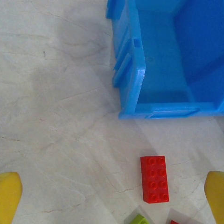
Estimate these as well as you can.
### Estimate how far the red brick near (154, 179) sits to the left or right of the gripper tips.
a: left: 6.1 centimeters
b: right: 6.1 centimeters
b

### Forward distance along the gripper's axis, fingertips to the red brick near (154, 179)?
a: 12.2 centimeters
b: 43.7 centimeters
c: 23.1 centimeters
a

